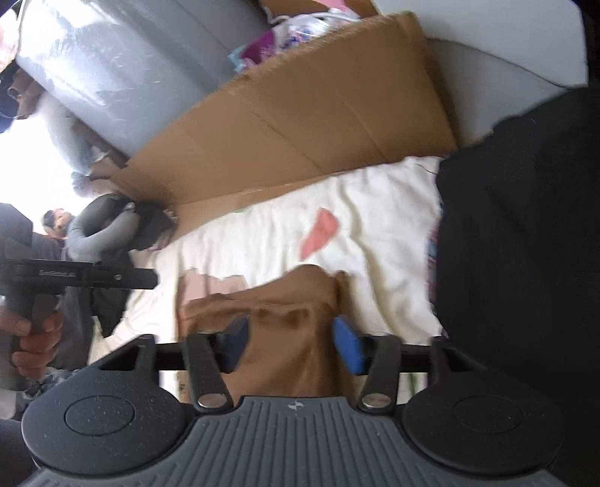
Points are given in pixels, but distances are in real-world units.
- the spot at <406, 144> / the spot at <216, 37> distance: 40 centimetres
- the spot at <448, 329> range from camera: 15 centimetres
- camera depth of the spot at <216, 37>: 38 centimetres
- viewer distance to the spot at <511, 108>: 21 centimetres
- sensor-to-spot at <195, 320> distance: 39 centimetres
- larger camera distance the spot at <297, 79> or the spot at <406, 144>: the spot at <406, 144>
